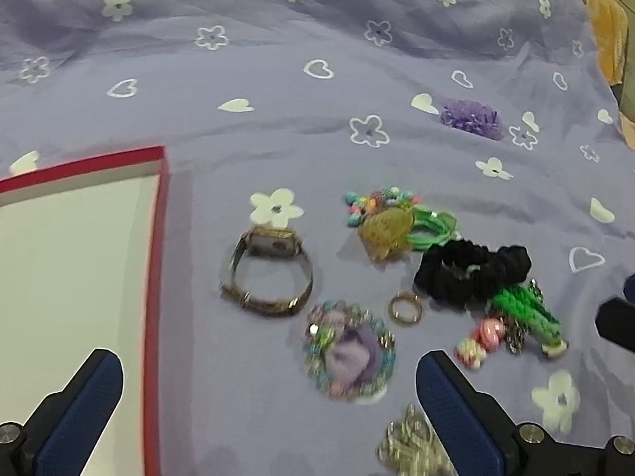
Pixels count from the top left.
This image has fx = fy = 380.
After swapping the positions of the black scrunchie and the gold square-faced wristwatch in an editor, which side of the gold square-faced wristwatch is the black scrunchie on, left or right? Left
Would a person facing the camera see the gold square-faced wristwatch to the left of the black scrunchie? No
